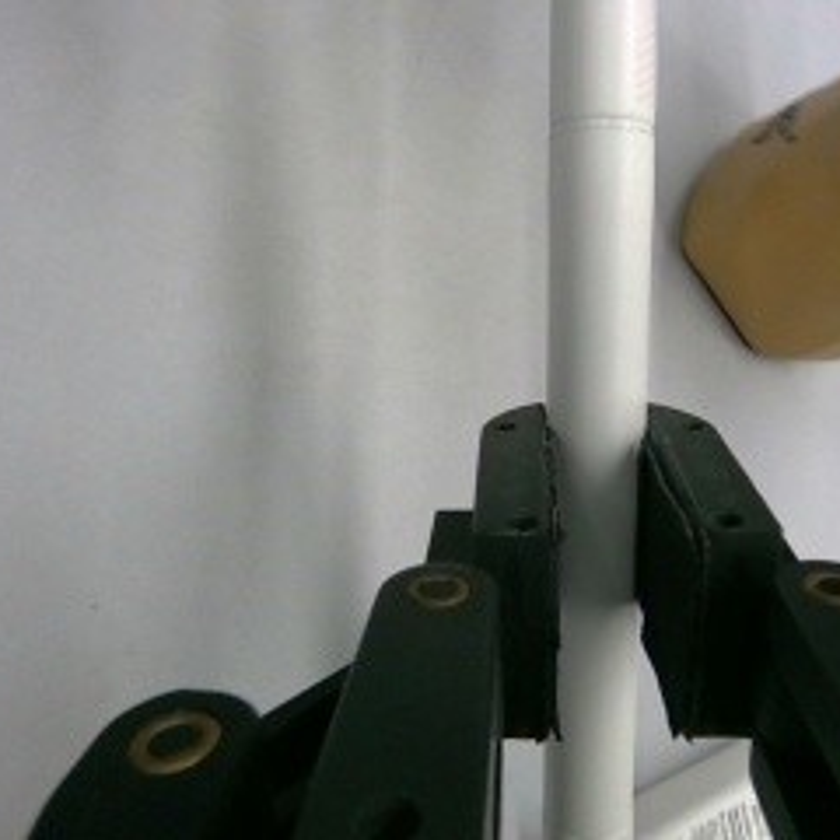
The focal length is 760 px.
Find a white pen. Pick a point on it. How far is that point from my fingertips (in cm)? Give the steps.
Where the fingertips would meet: pixel (587, 463), depth ≈ 11.2 cm
White pen: pixel (600, 264), depth ≈ 9.0 cm
Ahead = object depth − fingertip depth = 9.0 − 11.2 = -2.2 cm
Right of the fingertips ≈ 0.0 cm
Down from the fingertips ≈ -2.5 cm
Total distance = √(ahead² + right² + down²) = √((-2.2)² + 0.0² + (-2.5)²) = 3.3 cm
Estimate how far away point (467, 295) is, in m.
0.177
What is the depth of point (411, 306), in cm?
16.7
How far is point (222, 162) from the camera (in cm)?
14.8
